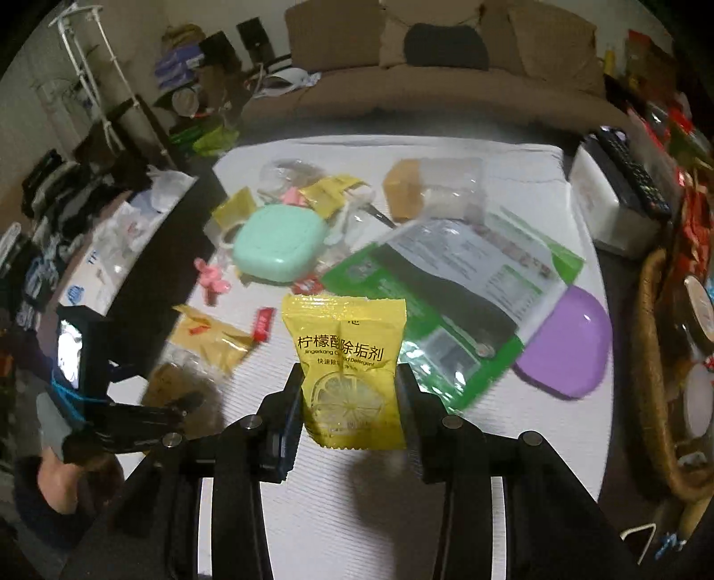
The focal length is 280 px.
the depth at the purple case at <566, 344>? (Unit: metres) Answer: 0.22
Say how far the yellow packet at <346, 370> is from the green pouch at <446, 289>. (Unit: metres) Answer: 0.20
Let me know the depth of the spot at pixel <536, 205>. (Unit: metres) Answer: 0.34
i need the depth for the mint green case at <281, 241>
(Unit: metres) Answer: 0.35
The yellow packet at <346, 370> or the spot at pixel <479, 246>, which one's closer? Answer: yellow packet at <346, 370>
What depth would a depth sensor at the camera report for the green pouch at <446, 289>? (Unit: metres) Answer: 0.27
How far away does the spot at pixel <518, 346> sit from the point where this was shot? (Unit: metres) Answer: 0.22
